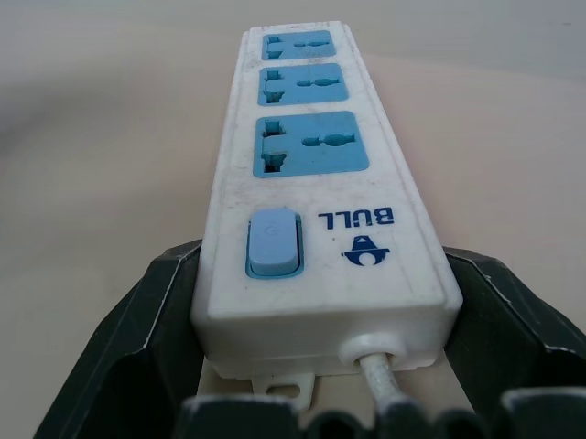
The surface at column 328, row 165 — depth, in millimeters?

about 100 mm

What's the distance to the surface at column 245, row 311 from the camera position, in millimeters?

about 70 mm

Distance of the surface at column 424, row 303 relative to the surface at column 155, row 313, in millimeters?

about 50 mm

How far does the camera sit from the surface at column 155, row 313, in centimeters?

about 6.4 cm

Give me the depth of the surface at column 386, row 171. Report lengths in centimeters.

about 9.7 cm

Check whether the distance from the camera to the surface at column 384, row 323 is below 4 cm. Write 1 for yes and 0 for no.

0

